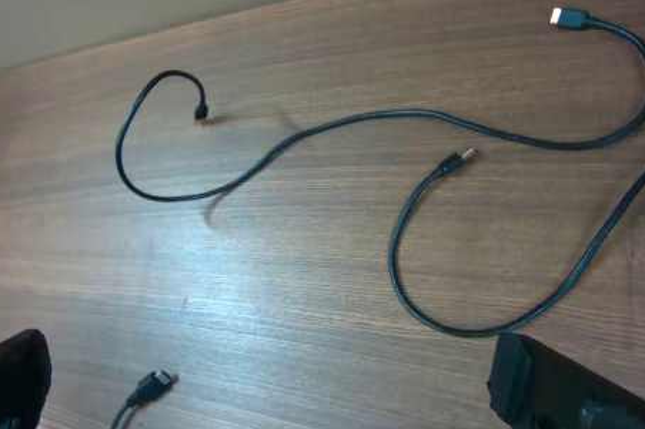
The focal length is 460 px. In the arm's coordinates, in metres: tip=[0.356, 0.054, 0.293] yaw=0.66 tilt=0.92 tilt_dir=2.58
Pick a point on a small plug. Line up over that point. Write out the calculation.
Small plug: pixel (571, 17)
Where the gripper would land: (444, 379)
Gap right in the image: about 0.147 m
Gap up in the image: about 0.290 m
Image right, in the arm's axes = (cos(yaw), sin(yaw)) = (cos(0.66), sin(0.66)) = (0.790, 0.613)
Image up, in the arm's axes = (-sin(yaw), cos(yaw)) = (-0.613, 0.790)
Move = gap right * image right + gap up * image up = 0.147 * (0.790, 0.613) + 0.290 * (-0.613, 0.790) = (-0.062, 0.319) m
Goal = tip + move = (0.356, 0.054) + (-0.062, 0.319) = (0.294, 0.373) m
Distance to move = sqrt((-0.062)^2 + 0.319^2) = 0.325 m
Lined up to begin with (within 0.02 m)? 0.325 >= 0.02, so no
